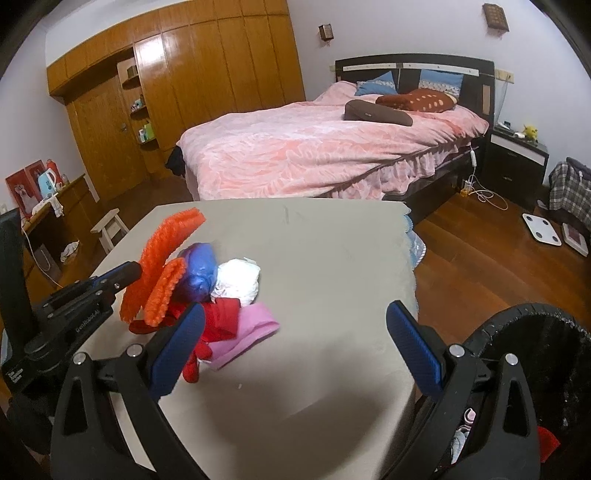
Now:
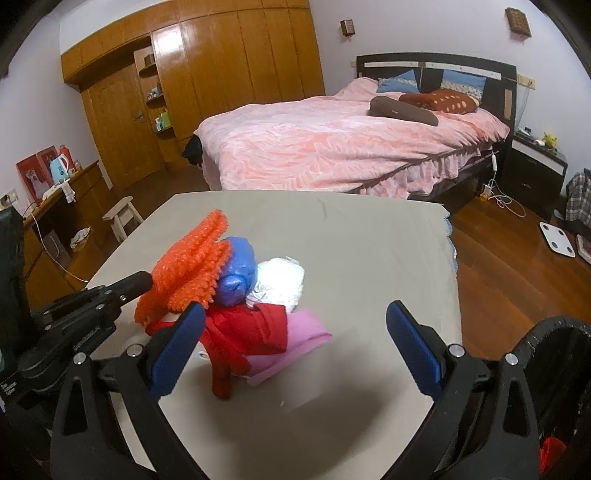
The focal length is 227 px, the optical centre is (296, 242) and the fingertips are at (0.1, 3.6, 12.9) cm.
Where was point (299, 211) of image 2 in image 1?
[264, 216]
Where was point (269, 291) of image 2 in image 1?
[228, 288]
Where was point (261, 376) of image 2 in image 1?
[221, 361]
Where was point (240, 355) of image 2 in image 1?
[204, 343]
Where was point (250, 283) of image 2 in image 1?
[210, 282]
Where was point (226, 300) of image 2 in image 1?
[193, 298]
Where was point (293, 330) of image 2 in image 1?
[244, 319]
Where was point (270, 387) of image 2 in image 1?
[231, 372]
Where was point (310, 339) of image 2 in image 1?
[257, 327]
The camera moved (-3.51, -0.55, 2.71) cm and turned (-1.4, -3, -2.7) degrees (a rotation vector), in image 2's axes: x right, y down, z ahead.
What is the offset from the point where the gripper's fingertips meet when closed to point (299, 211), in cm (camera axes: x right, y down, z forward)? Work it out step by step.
Match in image 1: (264, 216)
Lens distortion: small
Without the rotation = (264, 216) rotated by (1.4, 3, 2.7) degrees = (277, 209)
Parallax in x = 277 - 299 = -22 px
Pixels from centre = 277 - 296 = -19 px
Depth = (focal length × move right - pixels from centre × move ahead) / parallax = (227 × (-3.51) - (-19) × 2.71) / (-22) = (-796.77 - (-51.49)) / (-22) = -745.28 / (-22) = 33.9 cm
Right of the camera = (x - centre x) × depth / focal length = (299 - 296) × 33.9 / 227 = 0.4 cm
Down from the camera = (y - centre y) × depth / focal length = (211 - 242) × 33.9 / 227 = -4.6 cm
Offset = (right, down, depth) - fingertips = (0.4, -4.6, 33.9) - (0.1, 3.6, 12.9) = (0.3, -8.2, 21.0) cm
Between the fingers? no
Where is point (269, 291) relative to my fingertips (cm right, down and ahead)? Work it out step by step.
Match in image 1: (228, 288)
Lens distortion: too large to triangulate
Depth ≈ 19.2 cm
Right of the camera ≈ -2.3 cm
Down from the camera ≈ 4.3 cm
Offset = (right, down, depth) - fingertips = (-2.3, 4.3, 19.2) - (0.1, 3.6, 12.9) = (-2.4, 0.7, 6.3) cm
Between the fingers? no
